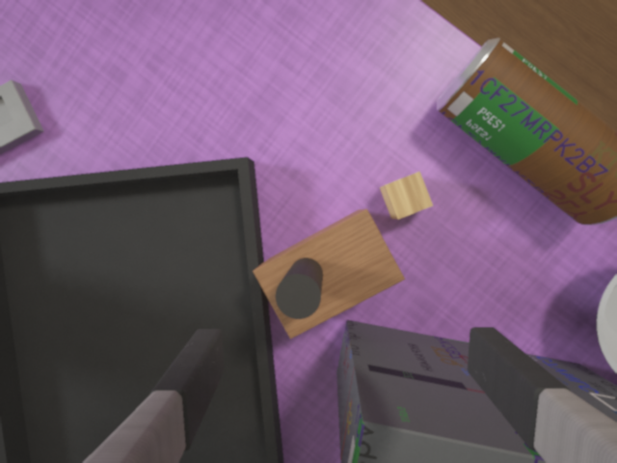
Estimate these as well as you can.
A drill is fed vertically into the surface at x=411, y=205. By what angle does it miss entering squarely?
0 degrees.
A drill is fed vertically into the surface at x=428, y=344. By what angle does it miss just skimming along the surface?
0 degrees.
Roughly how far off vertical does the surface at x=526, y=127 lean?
60 degrees.
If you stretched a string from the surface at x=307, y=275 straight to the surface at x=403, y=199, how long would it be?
11.5 cm.
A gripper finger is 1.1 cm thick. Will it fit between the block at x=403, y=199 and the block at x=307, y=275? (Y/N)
Y.
